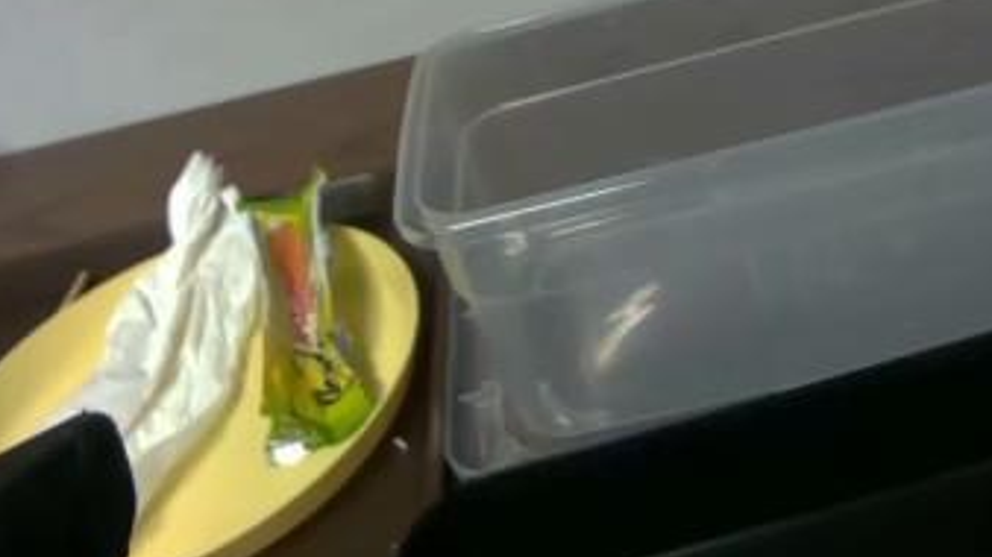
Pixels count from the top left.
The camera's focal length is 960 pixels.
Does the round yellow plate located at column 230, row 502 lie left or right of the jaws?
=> left
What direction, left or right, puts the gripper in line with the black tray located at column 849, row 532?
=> right
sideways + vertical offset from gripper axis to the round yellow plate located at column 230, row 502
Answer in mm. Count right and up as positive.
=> -122, -167
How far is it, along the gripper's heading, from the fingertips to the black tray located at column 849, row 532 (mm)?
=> 124
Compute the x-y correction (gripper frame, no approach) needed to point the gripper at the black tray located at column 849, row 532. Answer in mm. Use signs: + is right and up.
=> 71, -131
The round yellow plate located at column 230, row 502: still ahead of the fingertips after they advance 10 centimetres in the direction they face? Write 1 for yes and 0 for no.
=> 1
